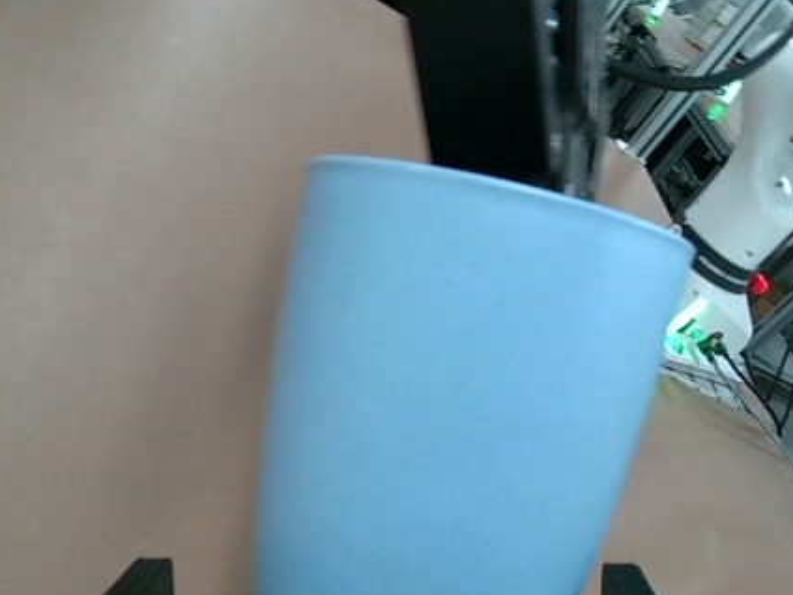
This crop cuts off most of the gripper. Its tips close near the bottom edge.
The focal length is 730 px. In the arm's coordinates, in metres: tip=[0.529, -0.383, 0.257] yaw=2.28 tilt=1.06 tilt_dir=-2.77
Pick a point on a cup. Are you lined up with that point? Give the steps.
Cup: at (449, 479)
Going straight down, the gripper lands at: (390, 574)
Gap right in the image: about -0.007 m, ignoring height (the point only appears right of the landing spot because of the viewpoint)
Gap up in the image: about -0.002 m
Image right, in the arm's axes = (cos(yaw), sin(yaw)) = (cos(2.28), sin(2.28)) = (-0.651, 0.759)
Image up, in the arm's axes = (-sin(yaw), cos(yaw)) = (-0.759, -0.651)
Move = gap right * image right + gap up * image up = -0.007 * (-0.651, 0.759) + (-0.002) * (-0.759, -0.651) = (0.006, -0.004) m
New position = tip + move = (0.529, -0.383) + (0.006, -0.004) = (0.535, -0.387) m
Length of the move = sqrt(0.006^2 + (-0.004)^2) = 0.007 m
Lined up (within 0.02 m)? 0.007 < 0.02, so yes
